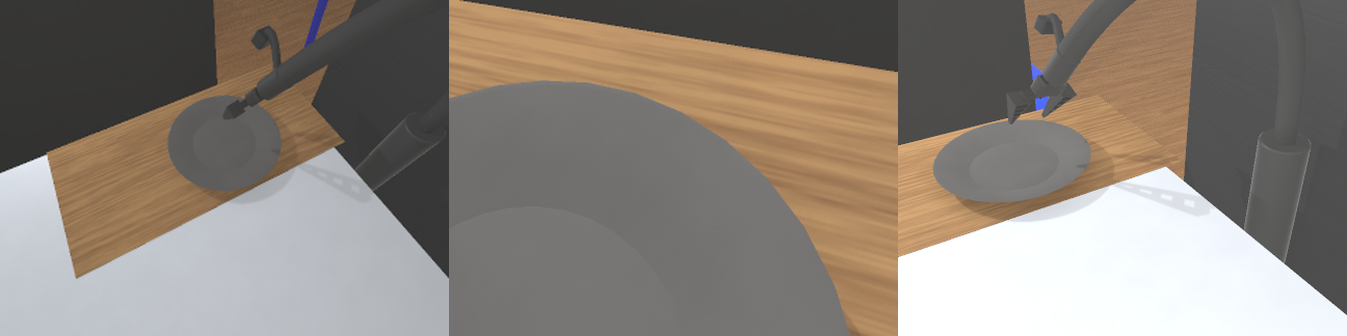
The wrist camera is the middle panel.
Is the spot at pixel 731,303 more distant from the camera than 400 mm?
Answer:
no
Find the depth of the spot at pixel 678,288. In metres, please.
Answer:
Depth: 0.201 m.
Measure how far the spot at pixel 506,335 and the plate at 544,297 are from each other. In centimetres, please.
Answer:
2.2 cm
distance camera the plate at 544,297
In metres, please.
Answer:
Approximately 0.208 m.
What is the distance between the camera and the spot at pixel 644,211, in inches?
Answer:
8.4 in, roughly.
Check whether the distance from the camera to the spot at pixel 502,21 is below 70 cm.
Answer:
yes
